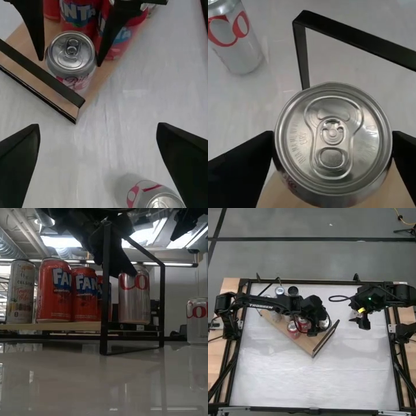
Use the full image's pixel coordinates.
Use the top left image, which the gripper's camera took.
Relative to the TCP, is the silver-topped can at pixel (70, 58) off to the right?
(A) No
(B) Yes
(A)

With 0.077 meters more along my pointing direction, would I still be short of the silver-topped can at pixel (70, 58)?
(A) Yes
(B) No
(A)

